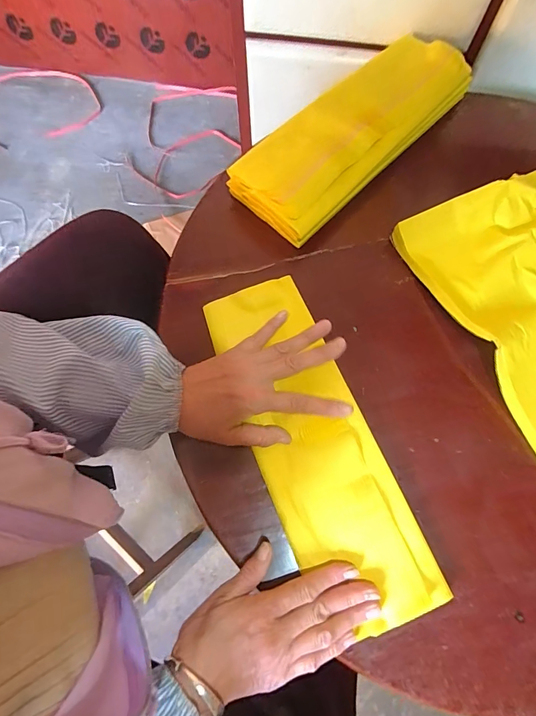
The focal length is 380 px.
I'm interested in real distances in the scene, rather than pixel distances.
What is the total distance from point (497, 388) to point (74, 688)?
0.431 meters

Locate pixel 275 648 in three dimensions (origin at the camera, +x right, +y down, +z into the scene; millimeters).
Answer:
(6, 243, 319)

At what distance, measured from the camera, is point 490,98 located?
55.3 centimetres

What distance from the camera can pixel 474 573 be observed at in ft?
1.184

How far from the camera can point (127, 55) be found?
3.928 feet

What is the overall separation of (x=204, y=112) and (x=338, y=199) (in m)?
1.000

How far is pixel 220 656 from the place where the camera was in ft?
1.022

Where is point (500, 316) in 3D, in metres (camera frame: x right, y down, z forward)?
(0.259, -0.046, 0.423)

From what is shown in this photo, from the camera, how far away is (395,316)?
17.25 inches

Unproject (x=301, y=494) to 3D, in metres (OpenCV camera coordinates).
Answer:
(0.033, 0.135, 0.374)

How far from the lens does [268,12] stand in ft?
1.832

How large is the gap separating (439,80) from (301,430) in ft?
1.646

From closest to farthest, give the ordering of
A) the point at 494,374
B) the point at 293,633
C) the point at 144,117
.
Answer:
the point at 293,633
the point at 494,374
the point at 144,117

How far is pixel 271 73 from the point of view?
0.627m

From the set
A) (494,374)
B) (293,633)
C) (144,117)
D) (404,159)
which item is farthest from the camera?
(144,117)

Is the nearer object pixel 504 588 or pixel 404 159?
pixel 504 588

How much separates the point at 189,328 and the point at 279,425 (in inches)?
6.12

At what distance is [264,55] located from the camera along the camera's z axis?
60.9 centimetres

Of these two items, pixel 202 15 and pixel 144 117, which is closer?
pixel 202 15

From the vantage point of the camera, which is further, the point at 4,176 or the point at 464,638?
the point at 4,176

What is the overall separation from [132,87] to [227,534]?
144.0cm

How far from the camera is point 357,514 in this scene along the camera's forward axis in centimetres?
36.7

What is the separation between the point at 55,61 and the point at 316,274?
137.0 cm
